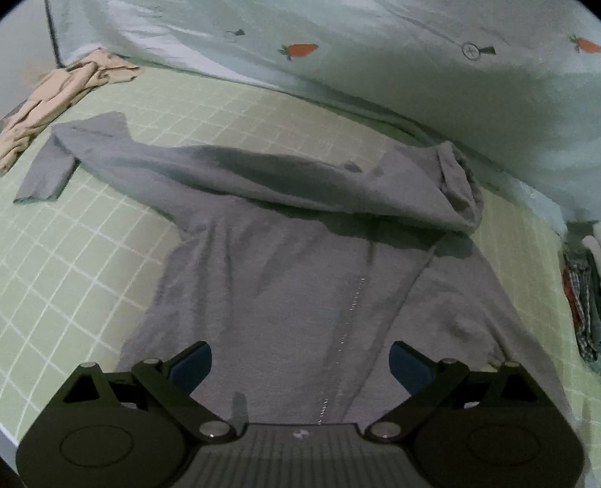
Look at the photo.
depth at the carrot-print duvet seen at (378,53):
359 mm.
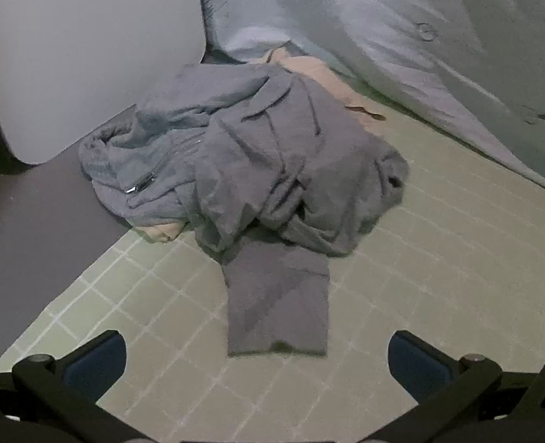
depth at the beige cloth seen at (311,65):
566 mm.
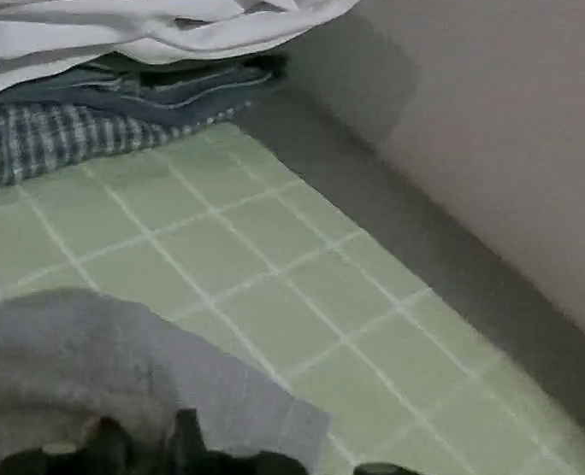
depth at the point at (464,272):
314 mm.
